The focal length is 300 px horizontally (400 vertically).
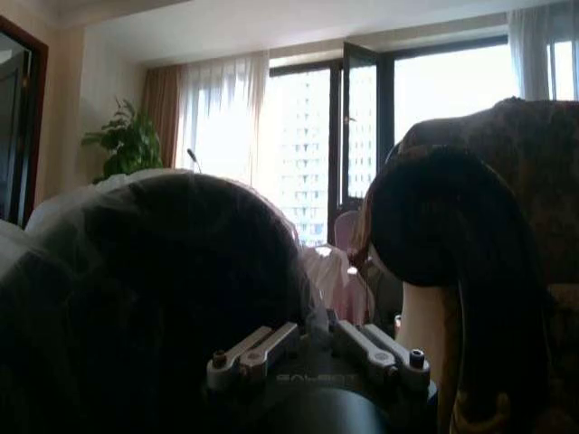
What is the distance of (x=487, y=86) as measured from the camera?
3064 millimetres

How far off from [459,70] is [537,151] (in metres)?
2.58

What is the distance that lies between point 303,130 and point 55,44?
2736 millimetres

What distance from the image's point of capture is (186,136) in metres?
3.75

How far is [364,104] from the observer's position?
10.968ft

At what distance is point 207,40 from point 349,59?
1626 millimetres

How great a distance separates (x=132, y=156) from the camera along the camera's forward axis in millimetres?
3012

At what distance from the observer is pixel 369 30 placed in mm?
3159

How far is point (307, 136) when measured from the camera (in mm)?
3541

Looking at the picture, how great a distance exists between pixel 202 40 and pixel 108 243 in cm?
367.3

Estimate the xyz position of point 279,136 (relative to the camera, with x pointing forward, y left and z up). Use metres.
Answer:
(3.624, 0.146, 0.800)

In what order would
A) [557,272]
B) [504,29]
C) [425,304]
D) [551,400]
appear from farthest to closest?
[504,29], [557,272], [425,304], [551,400]

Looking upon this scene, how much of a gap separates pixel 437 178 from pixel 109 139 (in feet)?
10.79

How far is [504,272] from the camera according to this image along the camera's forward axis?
0.55m

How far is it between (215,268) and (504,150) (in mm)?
1204

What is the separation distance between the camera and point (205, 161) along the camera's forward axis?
364.4 cm

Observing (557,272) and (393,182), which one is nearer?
(393,182)

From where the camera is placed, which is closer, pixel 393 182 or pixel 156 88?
pixel 393 182

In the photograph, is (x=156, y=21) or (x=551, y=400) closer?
(x=551, y=400)

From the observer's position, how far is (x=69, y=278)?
183 mm

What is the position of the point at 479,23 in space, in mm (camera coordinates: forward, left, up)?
(2979, -1920, 1530)

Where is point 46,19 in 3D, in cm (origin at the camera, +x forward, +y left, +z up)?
(304.5, 252.4, 157.9)

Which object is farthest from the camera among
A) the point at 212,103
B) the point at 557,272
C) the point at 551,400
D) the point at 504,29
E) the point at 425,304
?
the point at 212,103
